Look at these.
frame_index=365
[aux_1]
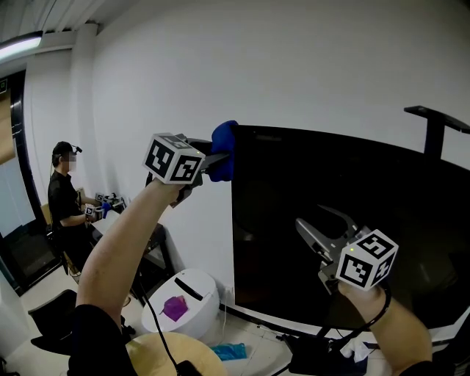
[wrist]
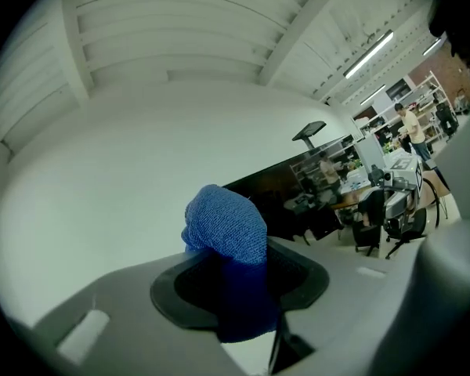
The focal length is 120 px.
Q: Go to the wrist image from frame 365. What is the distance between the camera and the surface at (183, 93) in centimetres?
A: 70.9
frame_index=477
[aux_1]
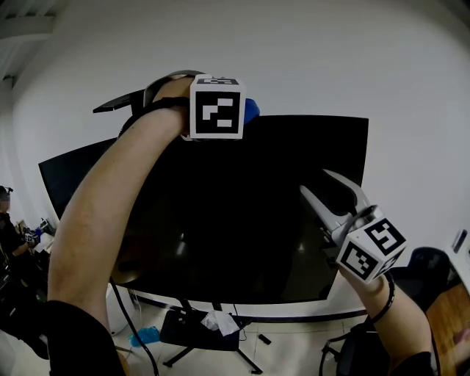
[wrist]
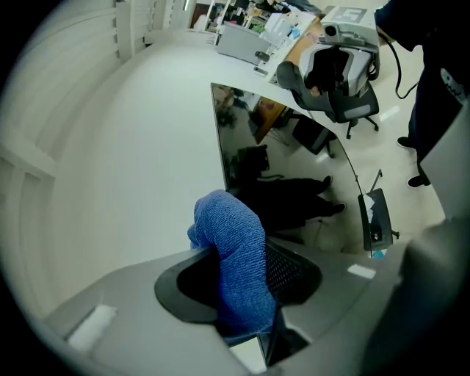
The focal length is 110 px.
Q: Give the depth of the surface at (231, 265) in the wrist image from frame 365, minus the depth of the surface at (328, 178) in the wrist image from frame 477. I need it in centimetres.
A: -113.1
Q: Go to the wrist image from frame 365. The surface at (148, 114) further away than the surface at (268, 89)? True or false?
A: False
